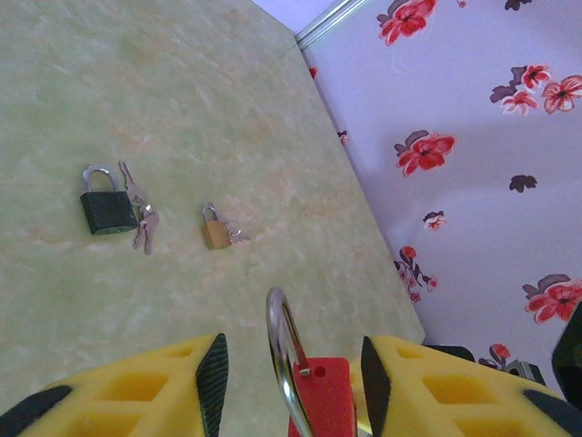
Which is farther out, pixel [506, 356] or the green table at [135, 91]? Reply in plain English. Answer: Pixel [506, 356] is the farther one.
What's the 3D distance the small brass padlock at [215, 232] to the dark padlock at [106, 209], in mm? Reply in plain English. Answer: Looks like 102 mm.
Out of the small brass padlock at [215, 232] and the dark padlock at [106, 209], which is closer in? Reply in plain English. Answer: It looks like the dark padlock is nearer.
